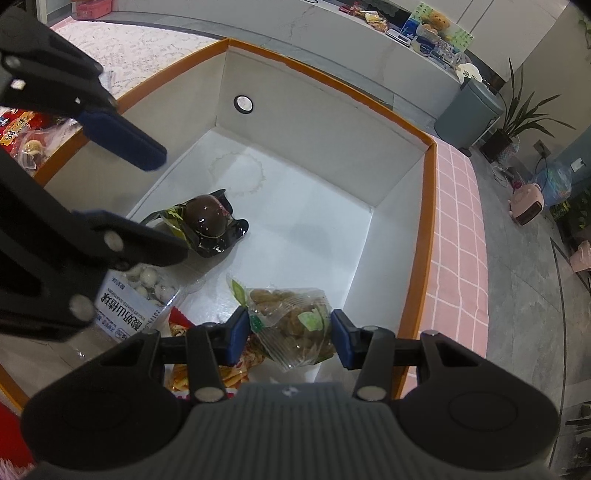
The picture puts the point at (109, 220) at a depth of 8 centimetres.
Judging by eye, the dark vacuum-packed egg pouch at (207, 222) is 20 centimetres from the camera.
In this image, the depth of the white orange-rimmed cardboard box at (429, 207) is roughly 17 centimetres.
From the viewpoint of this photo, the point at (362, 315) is 20 centimetres away.
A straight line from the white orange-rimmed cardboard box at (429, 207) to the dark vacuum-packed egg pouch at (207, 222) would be 16 centimetres long.
